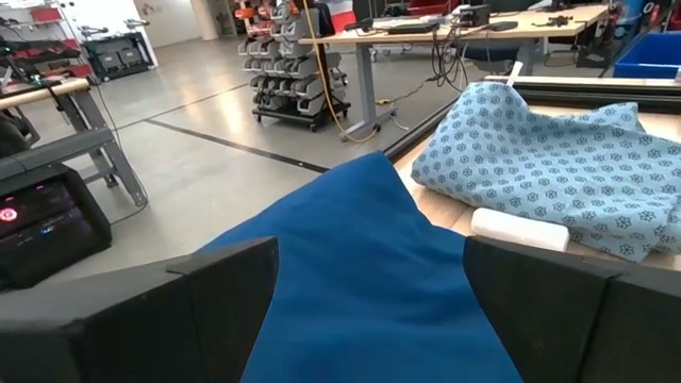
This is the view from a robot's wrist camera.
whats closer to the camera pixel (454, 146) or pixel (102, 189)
pixel (454, 146)
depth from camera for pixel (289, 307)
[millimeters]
about 212 millimeters
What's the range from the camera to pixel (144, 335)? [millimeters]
about 52 millimeters
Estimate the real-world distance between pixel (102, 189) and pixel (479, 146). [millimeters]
about 2959 millimeters
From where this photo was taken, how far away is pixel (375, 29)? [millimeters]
about 2280 millimeters
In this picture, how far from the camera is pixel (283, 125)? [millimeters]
about 3189 millimeters
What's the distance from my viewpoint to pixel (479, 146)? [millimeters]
about 357 millimeters
